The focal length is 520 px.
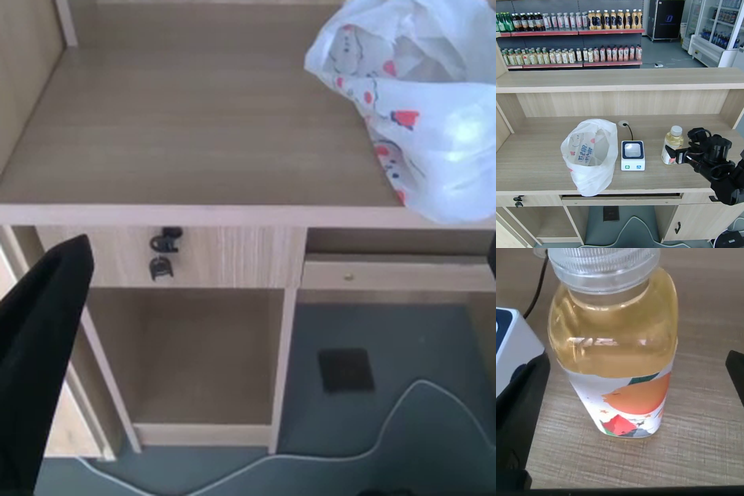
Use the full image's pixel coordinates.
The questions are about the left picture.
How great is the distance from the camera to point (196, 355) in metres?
1.001

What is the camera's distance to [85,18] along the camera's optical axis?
2.392 ft

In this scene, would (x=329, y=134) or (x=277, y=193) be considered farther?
(x=329, y=134)

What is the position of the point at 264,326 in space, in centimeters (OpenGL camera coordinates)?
(3.7, -15.7, -104.7)

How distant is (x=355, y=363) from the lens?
3.736ft

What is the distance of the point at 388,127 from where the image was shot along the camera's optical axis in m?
0.483

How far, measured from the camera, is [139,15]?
29.72 inches

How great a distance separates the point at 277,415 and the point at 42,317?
32.47 inches

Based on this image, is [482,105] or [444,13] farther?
[444,13]

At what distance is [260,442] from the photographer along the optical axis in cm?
98.6

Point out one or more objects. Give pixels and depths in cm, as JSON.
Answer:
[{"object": "bag", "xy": [431, 86], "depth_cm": 44.4}]

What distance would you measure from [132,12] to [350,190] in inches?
17.61

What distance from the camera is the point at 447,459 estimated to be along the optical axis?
1.015 metres

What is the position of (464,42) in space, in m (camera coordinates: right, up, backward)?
(0.251, 0.237, -0.614)

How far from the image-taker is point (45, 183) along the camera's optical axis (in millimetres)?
521

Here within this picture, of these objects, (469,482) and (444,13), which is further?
(469,482)

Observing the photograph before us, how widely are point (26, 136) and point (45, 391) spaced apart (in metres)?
0.528

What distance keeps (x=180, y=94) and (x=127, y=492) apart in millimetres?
721
